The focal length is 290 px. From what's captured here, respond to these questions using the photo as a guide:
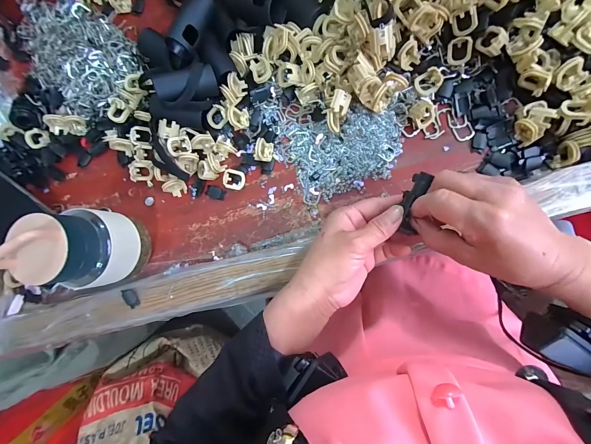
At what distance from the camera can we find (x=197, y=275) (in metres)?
0.32

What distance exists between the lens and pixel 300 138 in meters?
0.32

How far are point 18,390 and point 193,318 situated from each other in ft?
1.39

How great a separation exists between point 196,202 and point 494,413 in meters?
0.32

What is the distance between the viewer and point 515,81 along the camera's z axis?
282 mm

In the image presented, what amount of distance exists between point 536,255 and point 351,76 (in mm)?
218

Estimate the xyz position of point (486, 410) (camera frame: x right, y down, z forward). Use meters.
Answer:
(0.097, 0.095, 0.146)

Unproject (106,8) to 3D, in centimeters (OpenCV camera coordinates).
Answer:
(-24.3, -27.3, 36.7)

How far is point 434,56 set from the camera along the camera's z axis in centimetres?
30.0

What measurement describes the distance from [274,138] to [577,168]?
30.0 cm

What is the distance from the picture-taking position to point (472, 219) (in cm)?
19.1

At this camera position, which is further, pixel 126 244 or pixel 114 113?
pixel 114 113

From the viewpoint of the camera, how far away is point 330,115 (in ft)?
0.96

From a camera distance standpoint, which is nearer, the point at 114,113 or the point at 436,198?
the point at 436,198

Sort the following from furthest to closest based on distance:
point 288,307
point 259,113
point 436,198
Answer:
point 259,113 → point 288,307 → point 436,198

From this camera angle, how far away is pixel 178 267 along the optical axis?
33.6 centimetres

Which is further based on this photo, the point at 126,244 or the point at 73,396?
the point at 73,396

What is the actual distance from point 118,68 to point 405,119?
339 millimetres

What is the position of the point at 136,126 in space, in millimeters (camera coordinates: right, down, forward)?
(-185, -110, 332)

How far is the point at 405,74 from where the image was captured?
0.30m

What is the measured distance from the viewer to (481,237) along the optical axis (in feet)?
0.63

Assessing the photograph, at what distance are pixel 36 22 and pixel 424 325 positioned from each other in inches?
23.57

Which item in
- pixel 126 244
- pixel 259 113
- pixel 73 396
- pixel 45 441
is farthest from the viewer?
pixel 73 396
